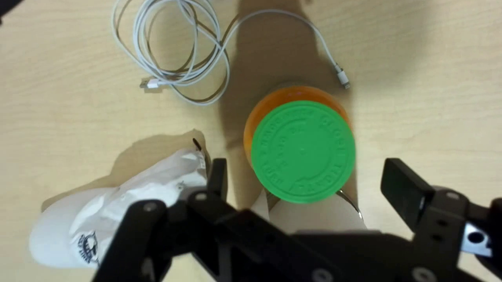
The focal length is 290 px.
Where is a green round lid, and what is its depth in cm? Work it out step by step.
Position in the image: (304, 144)
Edges: (251, 151), (355, 151)
Apparent size = 355 - 251 = 104 px
Physical size ≈ 7.2 cm
Distance from the camera = focal length × physical size / apparent size = 290 × 7.2 / 104 = 20.1 cm
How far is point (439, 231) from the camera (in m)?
0.089
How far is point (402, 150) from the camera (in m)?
0.372
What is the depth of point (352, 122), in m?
0.369
